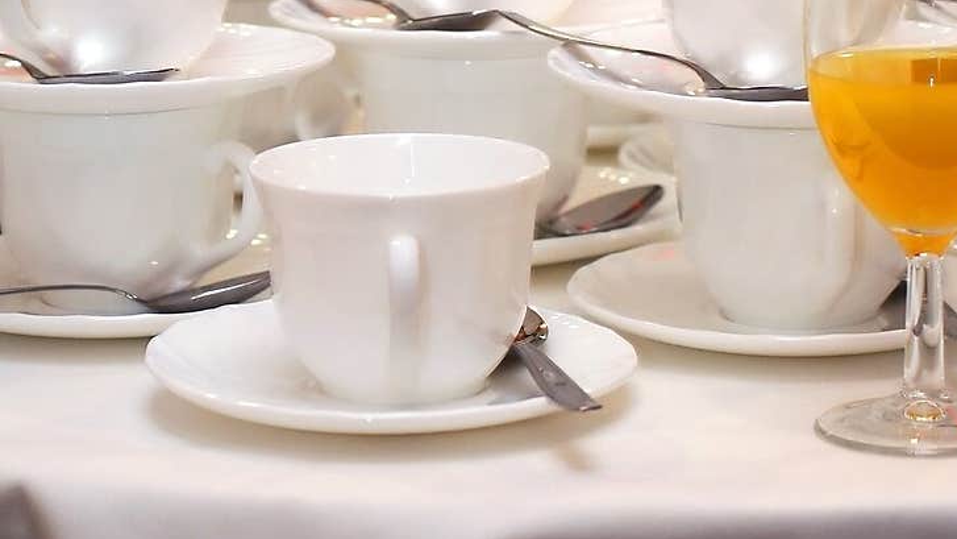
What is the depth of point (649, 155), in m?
1.835
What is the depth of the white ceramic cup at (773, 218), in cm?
159.4
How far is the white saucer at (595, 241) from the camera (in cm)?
169.6
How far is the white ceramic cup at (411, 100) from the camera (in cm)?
168.9
